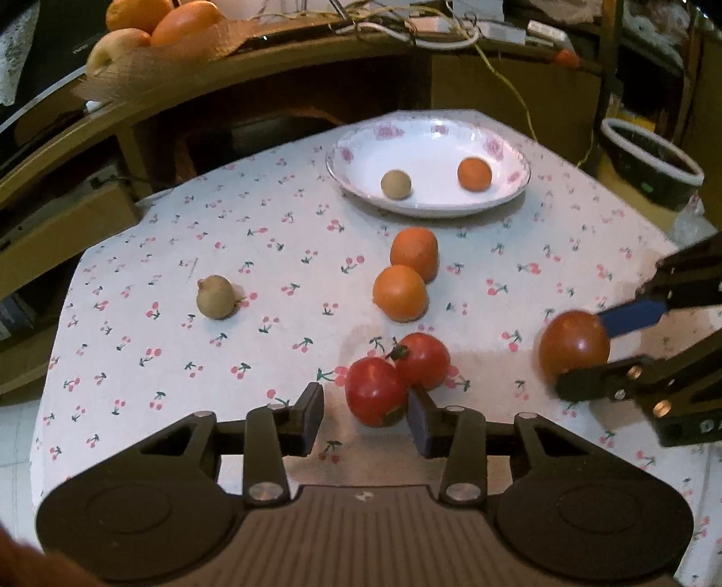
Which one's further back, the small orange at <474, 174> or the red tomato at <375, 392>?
small orange
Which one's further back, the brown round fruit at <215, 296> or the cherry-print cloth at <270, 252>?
cherry-print cloth
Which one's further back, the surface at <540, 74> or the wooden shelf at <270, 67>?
surface at <540, 74>
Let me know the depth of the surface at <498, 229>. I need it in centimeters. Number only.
23.9
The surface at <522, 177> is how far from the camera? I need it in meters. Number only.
0.237
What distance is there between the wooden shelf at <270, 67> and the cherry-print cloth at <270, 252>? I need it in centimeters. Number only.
22.4
